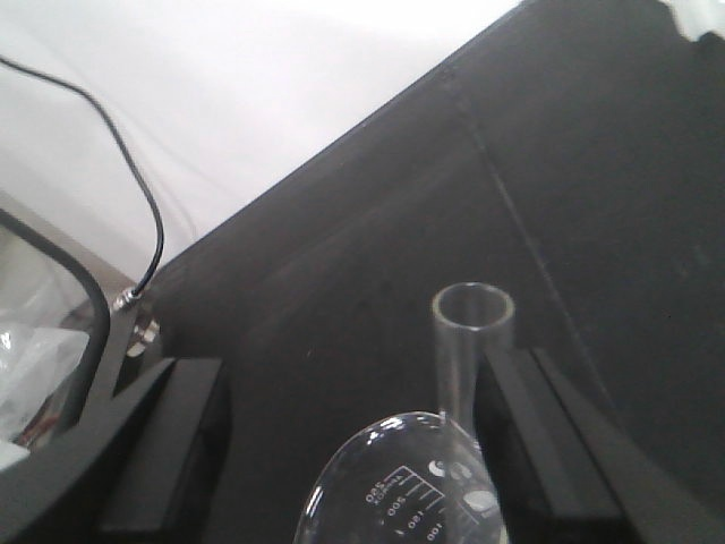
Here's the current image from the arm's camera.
In the real scene, point (70, 34) and point (272, 45) are separated by 19.9 cm, point to point.
Checking point (272, 45) against point (155, 417), the one with less depth is point (155, 417).
As far as I can tell, point (327, 71) is 59.3 cm from the camera.
Comparing point (673, 294) and point (390, 311), the smaller distance from the camera belongs to point (673, 294).
Point (70, 34) sits 55.9 cm from the camera.
The camera is separated from point (258, 382) by 46.0 cm.
The real-world distance between point (673, 294) and point (258, 382) is approximately 31.0 cm.
